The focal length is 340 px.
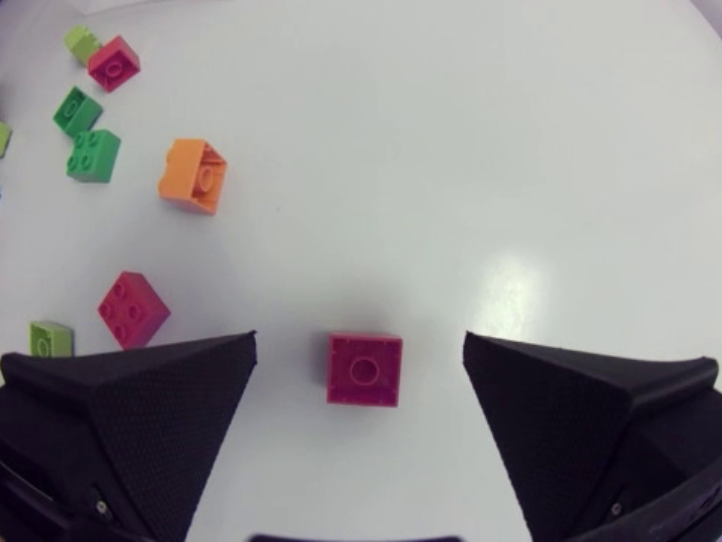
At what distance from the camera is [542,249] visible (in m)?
0.172

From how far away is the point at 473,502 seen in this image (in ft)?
0.529

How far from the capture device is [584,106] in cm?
17.8

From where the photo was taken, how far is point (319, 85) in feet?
0.589

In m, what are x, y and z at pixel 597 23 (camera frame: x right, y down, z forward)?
(0.209, -0.214, 0.185)

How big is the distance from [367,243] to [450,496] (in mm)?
152

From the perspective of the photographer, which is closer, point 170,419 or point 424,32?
point 170,419

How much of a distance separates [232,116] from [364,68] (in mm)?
85

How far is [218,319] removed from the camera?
170mm

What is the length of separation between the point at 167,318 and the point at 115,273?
5.0cm

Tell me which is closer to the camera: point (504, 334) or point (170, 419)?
point (170, 419)

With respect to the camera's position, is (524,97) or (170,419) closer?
(170,419)

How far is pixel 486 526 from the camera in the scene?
0.159 m

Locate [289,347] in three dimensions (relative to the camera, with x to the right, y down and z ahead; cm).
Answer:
(-3.6, 3.9, 16.9)

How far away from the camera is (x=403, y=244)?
0.172 meters

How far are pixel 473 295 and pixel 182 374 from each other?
0.470 feet

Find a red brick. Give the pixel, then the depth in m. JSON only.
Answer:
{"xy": [364, 369], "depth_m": 0.151}

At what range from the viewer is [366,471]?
0.537 feet
